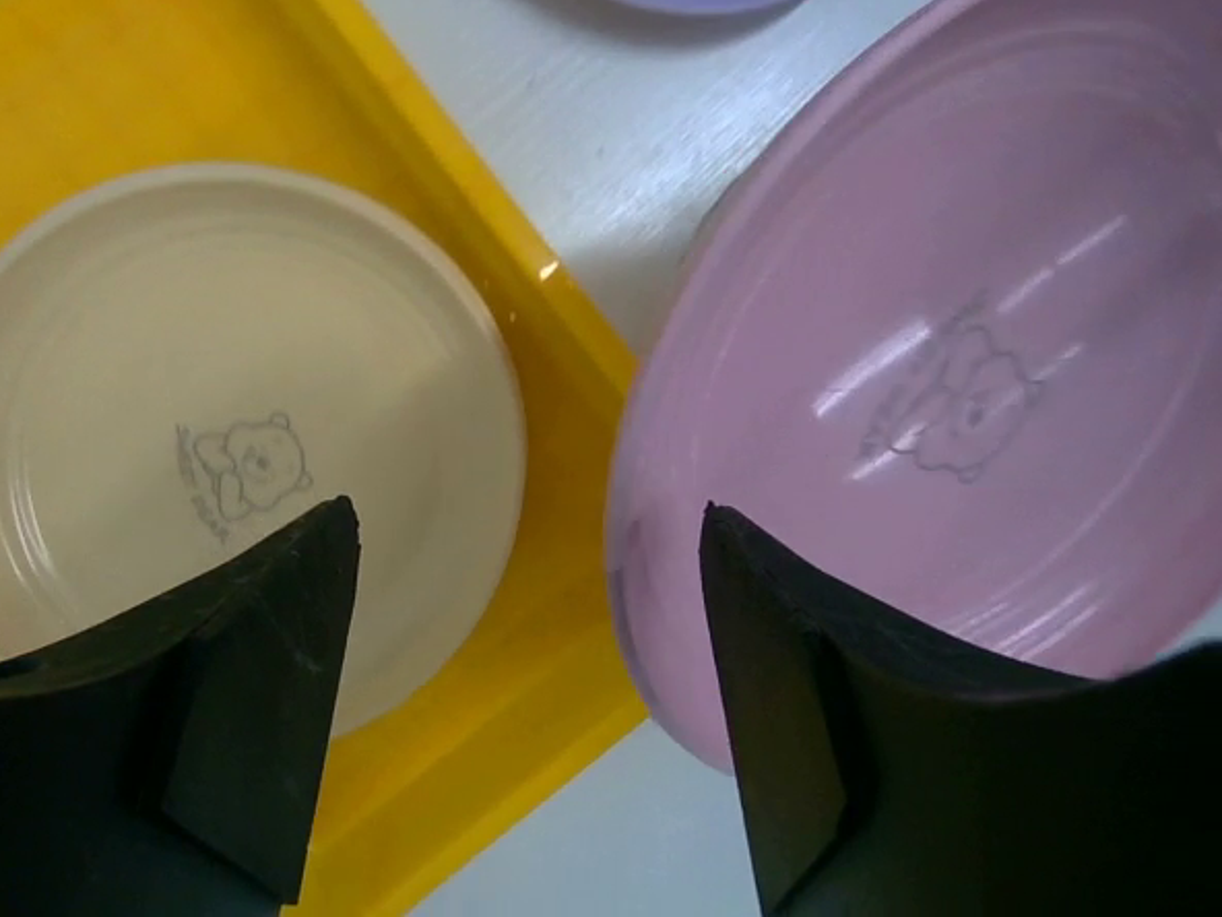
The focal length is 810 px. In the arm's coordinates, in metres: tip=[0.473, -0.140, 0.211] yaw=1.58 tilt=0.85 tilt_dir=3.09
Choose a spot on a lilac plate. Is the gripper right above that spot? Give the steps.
Lilac plate: pixel (940, 354)
Spot straight below the gripper: (519, 465)
Error right in the picture ~ 0.092 m
Error up in the picture ~ 0.032 m
Picture right, in the arm's axes = (cos(yaw), sin(yaw)) = (cos(1.58), sin(1.58)) = (-0.009, 1.000)
Picture up, in the arm's axes = (-sin(yaw), cos(yaw)) = (-1.000, -0.009)
Move = error right * picture right + error up * picture up = 0.092 * (-0.009, 1.000) + 0.032 * (-1.000, -0.009) = (-0.033, 0.092) m
Goal = tip + move = (0.473, -0.140) + (-0.033, 0.092) = (0.440, -0.048) m
Distance to move = sqrt((-0.033)**2 + 0.092**2) = 0.098 m
Lined up (within 0.02 m)? 0.098 >= 0.02, so no
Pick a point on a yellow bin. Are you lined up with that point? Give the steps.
Yellow bin: pixel (77, 54)
Spot straight below the gripper: (519, 465)
Error right in the picture ~ -0.165 m
Error up in the picture ~ 0.155 m
Picture right, in the arm's axes = (cos(yaw), sin(yaw)) = (cos(1.58), sin(1.58)) = (-0.009, 1.000)
Picture up, in the arm's axes = (-sin(yaw), cos(yaw)) = (-1.000, -0.009)
Move = error right * picture right + error up * picture up = -0.165 * (-0.009, 1.000) + 0.155 * (-1.000, -0.009) = (-0.154, -0.166) m
Goal = tip + move = (0.473, -0.140) + (-0.154, -0.166) = (0.319, -0.306) m
Distance to move = sqrt((-0.154)**2 + (-0.166)**2) = 0.226 m
Lined up (within 0.02 m)? 0.226 >= 0.02, so no
